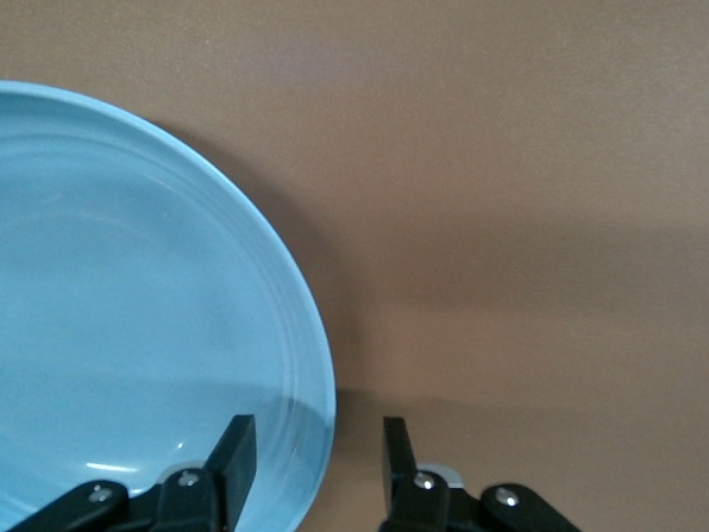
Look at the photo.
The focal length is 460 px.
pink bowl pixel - not in frame
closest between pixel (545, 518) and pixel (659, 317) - pixel (545, 518)
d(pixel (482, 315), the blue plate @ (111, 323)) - 13.8 cm
